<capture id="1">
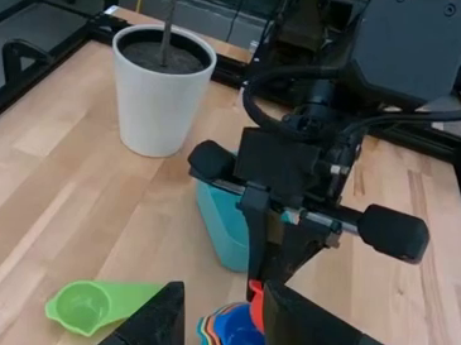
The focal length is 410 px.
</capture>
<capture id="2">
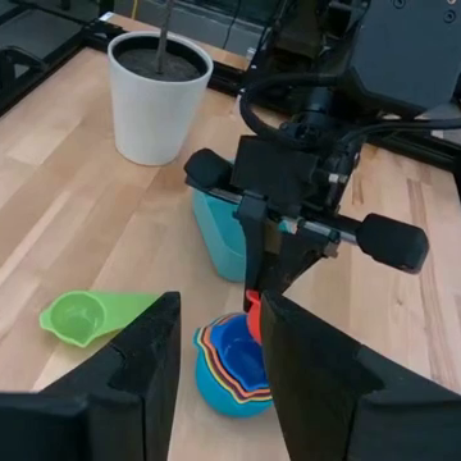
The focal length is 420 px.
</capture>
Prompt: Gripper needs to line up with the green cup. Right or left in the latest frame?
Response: left

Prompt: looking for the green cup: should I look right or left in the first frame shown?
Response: left

